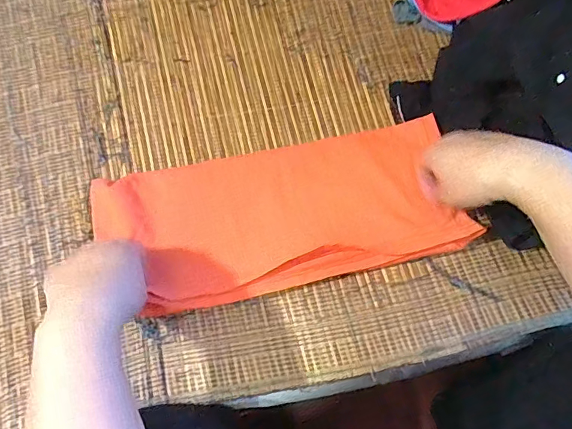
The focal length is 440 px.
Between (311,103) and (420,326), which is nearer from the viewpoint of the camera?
(420,326)

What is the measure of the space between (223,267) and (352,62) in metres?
0.276

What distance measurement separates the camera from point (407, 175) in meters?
0.455

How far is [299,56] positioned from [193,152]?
0.545 ft

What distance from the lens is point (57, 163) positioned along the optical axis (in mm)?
469

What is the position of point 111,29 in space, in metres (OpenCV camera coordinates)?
(-0.200, -0.213, 0.510)

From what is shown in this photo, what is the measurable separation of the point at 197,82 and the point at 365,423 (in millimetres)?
569

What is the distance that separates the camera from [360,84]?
506 mm

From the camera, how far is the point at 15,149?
47.1 cm

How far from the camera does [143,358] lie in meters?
0.411

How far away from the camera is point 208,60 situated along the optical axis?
509 millimetres

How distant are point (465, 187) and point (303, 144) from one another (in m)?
0.189

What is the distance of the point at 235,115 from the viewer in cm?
49.6

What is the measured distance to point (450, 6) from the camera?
1.641 feet

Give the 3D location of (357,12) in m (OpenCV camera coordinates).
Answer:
(0.084, -0.240, 0.529)

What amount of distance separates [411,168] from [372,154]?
0.139 ft

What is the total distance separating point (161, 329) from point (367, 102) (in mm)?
326

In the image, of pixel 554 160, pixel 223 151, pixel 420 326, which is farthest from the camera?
pixel 223 151

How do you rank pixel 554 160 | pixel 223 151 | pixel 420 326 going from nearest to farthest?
pixel 554 160 < pixel 420 326 < pixel 223 151

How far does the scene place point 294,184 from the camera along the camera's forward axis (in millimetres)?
453

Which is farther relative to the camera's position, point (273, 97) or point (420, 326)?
point (273, 97)

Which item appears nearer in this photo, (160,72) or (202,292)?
(202,292)

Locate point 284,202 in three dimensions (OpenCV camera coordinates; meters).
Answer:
(-0.002, -0.012, 0.450)
